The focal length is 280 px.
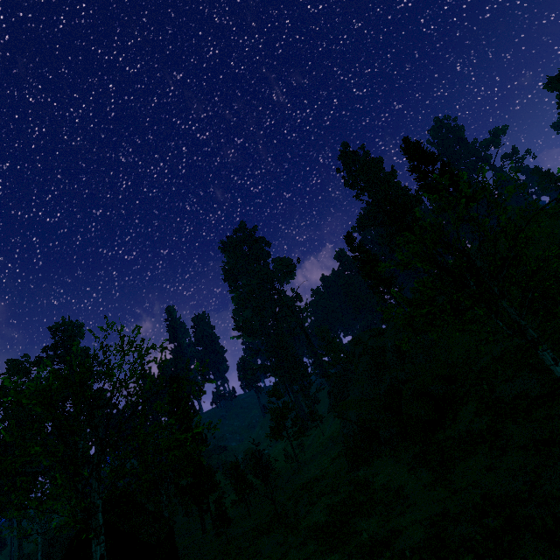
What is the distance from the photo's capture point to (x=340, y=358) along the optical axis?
60469 millimetres

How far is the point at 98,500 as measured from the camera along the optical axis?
15.2 meters

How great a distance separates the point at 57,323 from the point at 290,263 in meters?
67.4

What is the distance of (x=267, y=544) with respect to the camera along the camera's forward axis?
863 inches

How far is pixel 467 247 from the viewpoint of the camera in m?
9.82

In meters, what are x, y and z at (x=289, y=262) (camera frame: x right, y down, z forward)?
(2.51, -4.91, 76.62)

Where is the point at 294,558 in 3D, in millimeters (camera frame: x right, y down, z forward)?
(793, 15311, 15383)

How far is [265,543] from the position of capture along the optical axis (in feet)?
72.9

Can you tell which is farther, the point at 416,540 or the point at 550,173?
the point at 550,173

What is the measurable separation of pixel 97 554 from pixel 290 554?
33.9 feet

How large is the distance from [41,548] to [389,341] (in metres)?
75.6

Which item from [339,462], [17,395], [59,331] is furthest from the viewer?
[59,331]

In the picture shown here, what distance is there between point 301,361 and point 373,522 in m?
56.1

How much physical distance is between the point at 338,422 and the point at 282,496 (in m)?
17.6

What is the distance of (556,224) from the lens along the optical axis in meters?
22.5

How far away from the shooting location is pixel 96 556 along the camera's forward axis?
1399 cm

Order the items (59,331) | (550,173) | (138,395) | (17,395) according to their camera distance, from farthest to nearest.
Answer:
1. (59,331)
2. (550,173)
3. (138,395)
4. (17,395)

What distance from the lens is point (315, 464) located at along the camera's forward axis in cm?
3612

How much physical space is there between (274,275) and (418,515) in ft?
206

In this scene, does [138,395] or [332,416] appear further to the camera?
[332,416]

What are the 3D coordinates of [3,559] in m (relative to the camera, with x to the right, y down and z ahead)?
(-76.84, 77.82, 77.94)

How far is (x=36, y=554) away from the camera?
6388 cm
